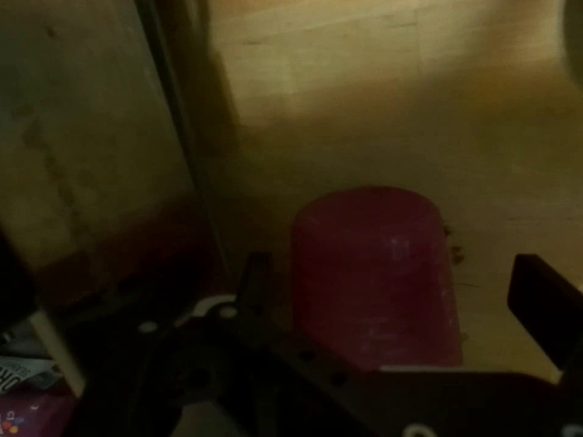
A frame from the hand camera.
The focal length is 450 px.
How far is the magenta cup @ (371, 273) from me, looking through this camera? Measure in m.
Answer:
About 0.155 meters from the camera.
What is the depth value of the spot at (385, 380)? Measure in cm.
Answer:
It's about 8.4 centimeters away.
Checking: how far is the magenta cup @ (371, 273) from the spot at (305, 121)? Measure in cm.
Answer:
It comes to 7.4 centimeters.
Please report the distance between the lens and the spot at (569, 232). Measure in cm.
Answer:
Somewhere near 18.5 centimeters.
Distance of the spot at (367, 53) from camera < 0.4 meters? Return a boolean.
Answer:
True
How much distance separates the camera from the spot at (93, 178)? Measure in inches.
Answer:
4.3 inches.
